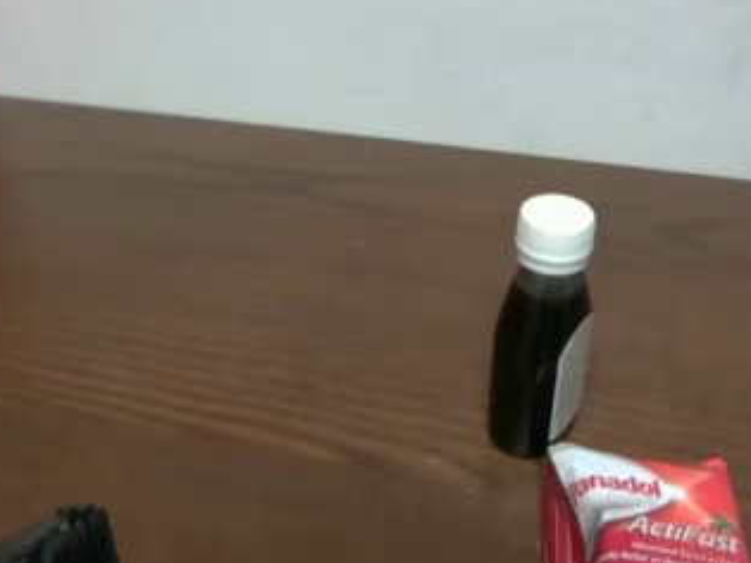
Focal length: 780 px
(1) In the image, does the bottle appear up or down from the white cap near (559, 220)?
Solution: Down.
(2) Estimate the width of the bottle: is it below 60 mm?
Solution: Yes.
(3) left or right: which way must the white cap near (559, 220) shift to be centred horizontally in the frame?
Solution: Left.
(4) With the gripper camera view in mind, would the white cap near (559, 220) be wider than 10 mm?
Solution: Yes.
